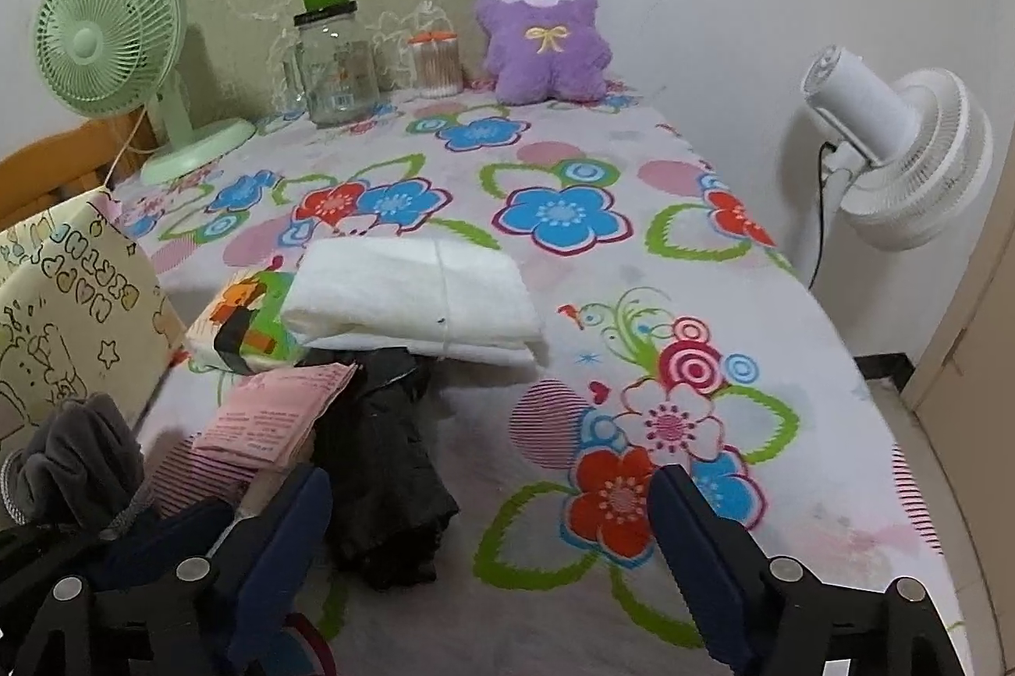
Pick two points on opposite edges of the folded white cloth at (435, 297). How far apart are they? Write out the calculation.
True size ~ 8.5 cm
Edge pixels: (291, 284), (534, 307)
Size in pixels = sqrt((534 - 291)**2 + (307 - 284)**2) = 244 px
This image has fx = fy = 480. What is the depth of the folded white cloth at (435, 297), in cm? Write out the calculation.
Distance from the camera = focal length * true size / size in pixels = 480 * 8.5 / 244 = 16.7 cm
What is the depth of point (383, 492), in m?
0.126
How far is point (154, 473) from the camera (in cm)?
16.3
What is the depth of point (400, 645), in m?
0.115
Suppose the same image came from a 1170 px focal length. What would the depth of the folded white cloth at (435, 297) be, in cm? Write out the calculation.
Distance from the camera = focal length * true size / size in pixels = 1170 * 8.5 / 244 = 40.8 cm
